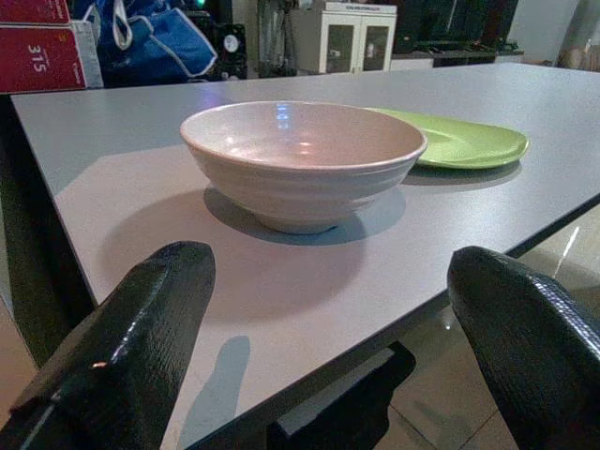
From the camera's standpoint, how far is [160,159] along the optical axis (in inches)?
15.25

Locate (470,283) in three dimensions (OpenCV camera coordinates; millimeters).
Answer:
(40, 14, 92)

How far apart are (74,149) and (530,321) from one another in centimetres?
45.6

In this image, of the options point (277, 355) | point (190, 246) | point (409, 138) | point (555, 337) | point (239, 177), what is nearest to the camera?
point (555, 337)

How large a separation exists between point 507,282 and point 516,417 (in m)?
0.026

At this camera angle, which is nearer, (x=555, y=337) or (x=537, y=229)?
(x=555, y=337)

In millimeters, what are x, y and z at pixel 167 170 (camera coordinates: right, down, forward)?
(-129, -53, 361)

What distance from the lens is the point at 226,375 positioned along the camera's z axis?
0.163 m

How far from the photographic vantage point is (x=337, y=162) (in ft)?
1.032

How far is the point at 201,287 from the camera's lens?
0.305ft

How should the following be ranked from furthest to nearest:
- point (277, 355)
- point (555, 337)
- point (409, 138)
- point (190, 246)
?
point (409, 138), point (277, 355), point (190, 246), point (555, 337)

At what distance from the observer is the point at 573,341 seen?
0.062 m

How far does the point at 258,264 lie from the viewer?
234mm

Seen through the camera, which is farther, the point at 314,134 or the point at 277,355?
the point at 314,134

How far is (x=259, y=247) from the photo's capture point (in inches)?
9.88

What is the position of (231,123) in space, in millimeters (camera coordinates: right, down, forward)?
(-57, -81, 300)

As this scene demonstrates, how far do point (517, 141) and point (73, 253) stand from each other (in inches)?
18.47

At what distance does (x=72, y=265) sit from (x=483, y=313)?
240 millimetres

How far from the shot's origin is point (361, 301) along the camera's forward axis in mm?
210

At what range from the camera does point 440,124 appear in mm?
523

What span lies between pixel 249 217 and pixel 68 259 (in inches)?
4.76
